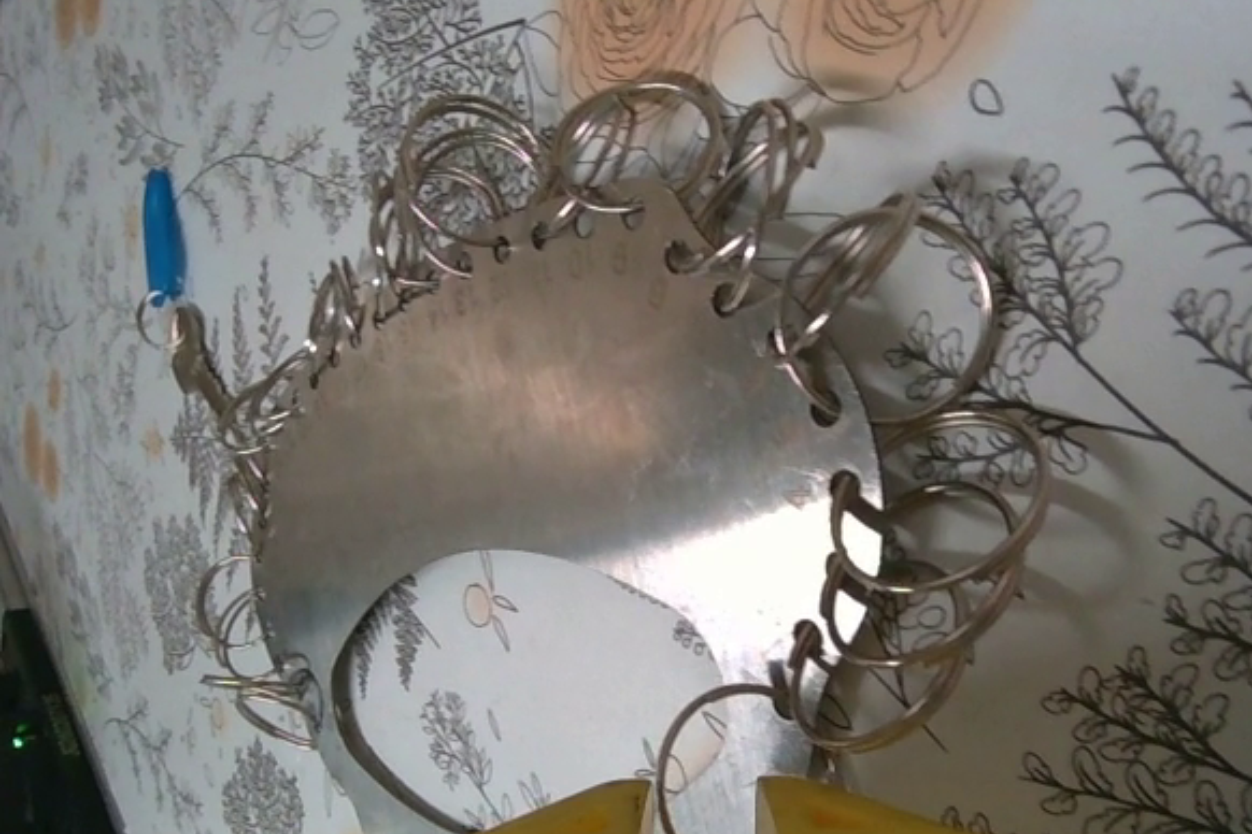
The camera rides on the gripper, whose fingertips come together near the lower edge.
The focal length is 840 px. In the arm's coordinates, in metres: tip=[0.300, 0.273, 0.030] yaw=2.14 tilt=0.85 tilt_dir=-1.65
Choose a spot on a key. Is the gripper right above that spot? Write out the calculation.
Key: at (158, 213)
Going straight down, the gripper lands at: (795, 779)
Offset right in the image ~ -0.234 m
Offset up in the image ~ 0.132 m
Image right, in the arm's axes = (cos(yaw), sin(yaw)) = (cos(2.14), sin(2.14)) = (-0.539, 0.842)
Image up, in the arm's axes = (-sin(yaw), cos(yaw)) = (-0.842, -0.539)
Move = offset right * image right + offset up * image up = -0.234 * (-0.539, 0.842) + 0.132 * (-0.842, -0.539) = (0.015, -0.268) m
New position = tip + move = (0.300, 0.273) + (0.015, -0.268) = (0.315, 0.005) m
Distance to move = sqrt(0.015**2 + (-0.268)**2) = 0.268 m
Lined up (within 0.02 m)? 0.268 >= 0.02, so no
